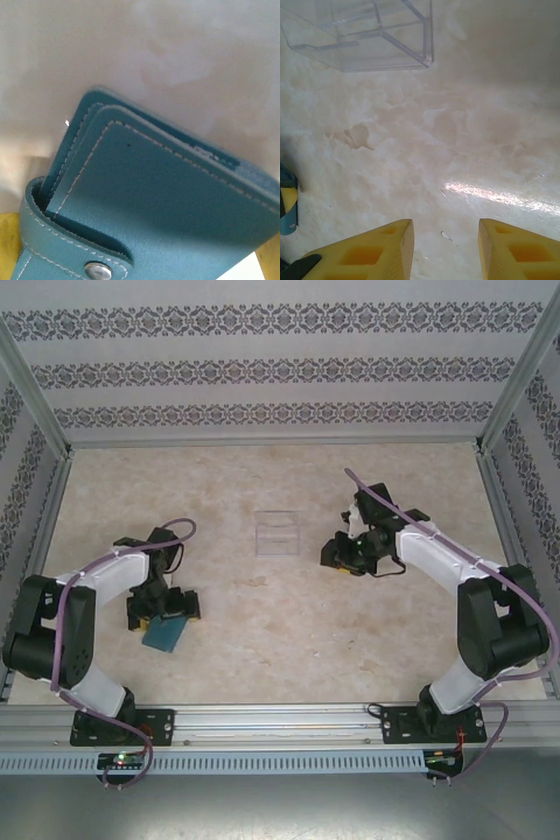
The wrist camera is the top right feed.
### need to line the fingers up with the tray at x=363, y=35, which way, left or right?
left

### What is the forward (approach-axis) distance from the jaw tips to the tray at x=363, y=35, in cm? No need to be exact. Just the number.
15

### To have my jaws aim straight at the tray at x=363, y=35, which way in my camera view: up or down?
up

